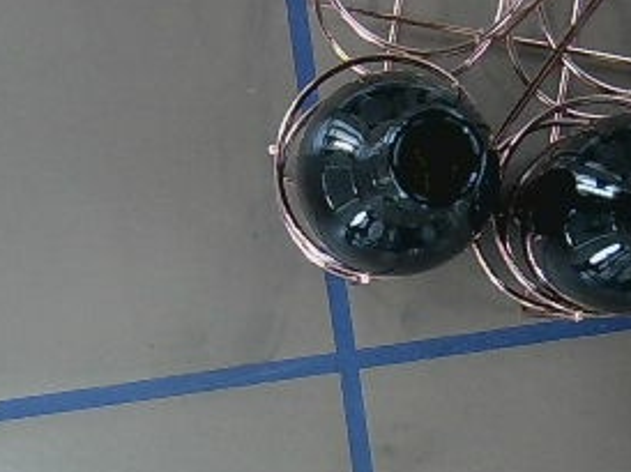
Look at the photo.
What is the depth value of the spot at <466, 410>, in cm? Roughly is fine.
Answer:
Roughly 52 centimetres.
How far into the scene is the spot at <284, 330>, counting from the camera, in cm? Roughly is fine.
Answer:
Roughly 52 centimetres.
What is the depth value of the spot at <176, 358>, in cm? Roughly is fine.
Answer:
Roughly 52 centimetres.
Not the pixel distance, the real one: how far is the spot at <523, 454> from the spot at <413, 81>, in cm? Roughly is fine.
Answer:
Roughly 23 centimetres.
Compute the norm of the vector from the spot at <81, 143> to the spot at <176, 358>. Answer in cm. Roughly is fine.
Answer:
Roughly 11 centimetres.
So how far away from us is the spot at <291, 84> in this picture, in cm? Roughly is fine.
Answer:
Roughly 53 centimetres.
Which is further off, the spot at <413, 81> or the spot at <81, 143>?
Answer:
The spot at <81, 143>.
